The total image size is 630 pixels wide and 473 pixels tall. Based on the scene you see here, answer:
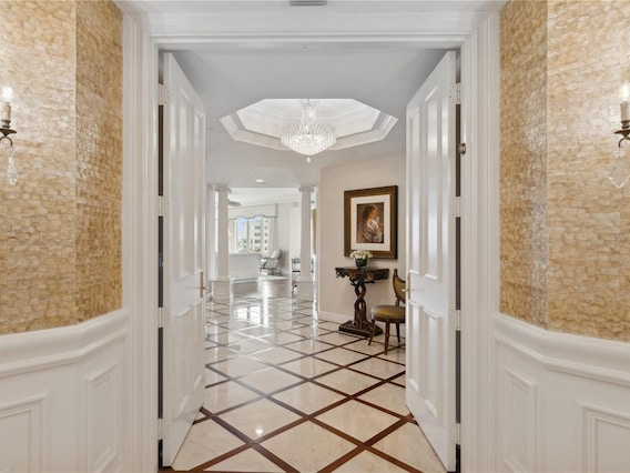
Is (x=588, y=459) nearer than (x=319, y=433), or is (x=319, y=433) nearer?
(x=588, y=459)

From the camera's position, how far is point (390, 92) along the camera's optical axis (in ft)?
9.06

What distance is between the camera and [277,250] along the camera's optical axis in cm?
1366

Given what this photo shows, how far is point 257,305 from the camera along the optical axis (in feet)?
22.5

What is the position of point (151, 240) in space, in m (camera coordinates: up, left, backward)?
(-0.02, 0.89, -1.81)

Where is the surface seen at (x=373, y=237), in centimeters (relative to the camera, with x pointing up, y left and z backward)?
(-1, -87, -515)

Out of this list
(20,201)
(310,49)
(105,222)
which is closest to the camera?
(20,201)

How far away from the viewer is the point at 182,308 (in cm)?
213

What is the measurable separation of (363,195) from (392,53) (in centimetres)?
313

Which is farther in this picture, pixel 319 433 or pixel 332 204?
pixel 332 204

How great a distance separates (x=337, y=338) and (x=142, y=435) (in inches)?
125

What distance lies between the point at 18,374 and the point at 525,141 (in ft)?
7.69

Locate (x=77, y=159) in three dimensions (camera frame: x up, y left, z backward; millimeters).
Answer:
(326, 1008, -1395)

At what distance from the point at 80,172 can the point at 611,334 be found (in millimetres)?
2253

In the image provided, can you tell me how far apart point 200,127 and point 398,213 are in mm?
3134

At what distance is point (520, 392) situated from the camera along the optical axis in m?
1.61

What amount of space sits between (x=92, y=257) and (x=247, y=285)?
8.53m

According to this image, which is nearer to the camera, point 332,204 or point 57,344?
point 57,344

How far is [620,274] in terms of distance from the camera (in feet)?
4.44

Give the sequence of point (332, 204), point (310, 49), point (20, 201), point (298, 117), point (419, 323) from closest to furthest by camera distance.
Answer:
point (20, 201) < point (310, 49) < point (419, 323) < point (298, 117) < point (332, 204)

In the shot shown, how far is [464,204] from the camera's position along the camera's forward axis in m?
1.88

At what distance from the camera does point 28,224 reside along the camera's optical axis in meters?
1.30

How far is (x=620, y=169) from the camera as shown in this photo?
1.33 metres
